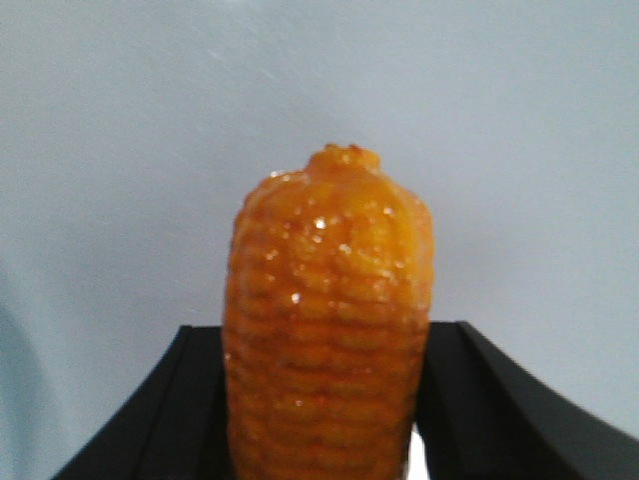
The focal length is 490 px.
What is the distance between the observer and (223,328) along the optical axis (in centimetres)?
9.9

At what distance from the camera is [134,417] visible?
0.082 m

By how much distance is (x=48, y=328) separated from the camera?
0.173m

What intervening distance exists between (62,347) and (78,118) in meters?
0.080

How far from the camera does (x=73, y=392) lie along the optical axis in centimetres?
17.2

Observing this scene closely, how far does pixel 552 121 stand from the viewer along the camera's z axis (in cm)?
17.4

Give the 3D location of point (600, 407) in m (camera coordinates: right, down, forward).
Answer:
(0.098, 0.062, 0.171)

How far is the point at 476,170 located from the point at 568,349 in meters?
0.069

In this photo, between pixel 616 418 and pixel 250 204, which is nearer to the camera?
pixel 250 204

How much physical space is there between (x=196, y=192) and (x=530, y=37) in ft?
0.427

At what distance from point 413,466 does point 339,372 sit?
0.339 feet

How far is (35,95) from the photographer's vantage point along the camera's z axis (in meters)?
0.176

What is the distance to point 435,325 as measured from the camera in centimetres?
11.2

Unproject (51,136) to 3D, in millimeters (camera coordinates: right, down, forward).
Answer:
(-94, -32, 175)

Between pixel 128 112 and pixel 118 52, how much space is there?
2.2 centimetres

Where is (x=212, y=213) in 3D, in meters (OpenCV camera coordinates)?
(-0.037, -0.005, 0.174)

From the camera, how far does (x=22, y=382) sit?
0.172m

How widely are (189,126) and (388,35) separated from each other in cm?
7.8

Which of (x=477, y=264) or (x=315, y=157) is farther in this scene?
(x=477, y=264)

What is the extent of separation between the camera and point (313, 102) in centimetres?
17.5

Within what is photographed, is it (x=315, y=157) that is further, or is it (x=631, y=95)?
(x=631, y=95)
